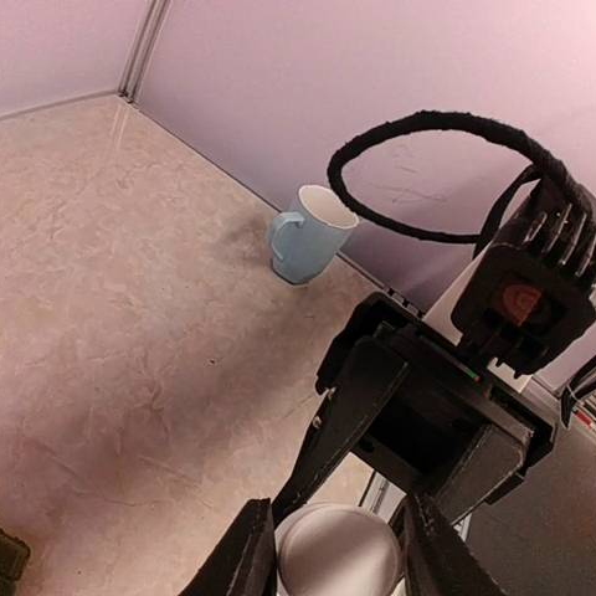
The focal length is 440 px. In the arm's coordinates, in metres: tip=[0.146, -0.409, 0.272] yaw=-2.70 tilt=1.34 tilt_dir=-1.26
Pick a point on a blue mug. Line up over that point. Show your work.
Blue mug: pixel (308, 232)
Going straight down, the gripper lands at: (339, 515)
Gap right in the image ≈ 0.058 m (measured in the arm's xy plane; from this camera angle, the point appears left of the landing spot)
Gap up in the image ≈ 0.393 m
Image right, in the arm's axes = (cos(yaw), sin(yaw)) = (cos(-2.70), sin(-2.70)) = (-0.904, -0.427)
Image up, in the arm's axes = (-sin(yaw), cos(yaw)) = (0.427, -0.904)
Move = gap right × image right + gap up × image up = 0.058 × (-0.904, -0.427) + 0.393 × (0.427, -0.904) = (0.115, -0.380) m
Goal = tip + move = (0.146, -0.409) + (0.115, -0.380) = (0.261, -0.789) m
Distance to move = √(0.115² + (-0.380)²) = 0.397 m
Already lined up (within 0.02 m)? 0.397 ≥ 0.02, so no
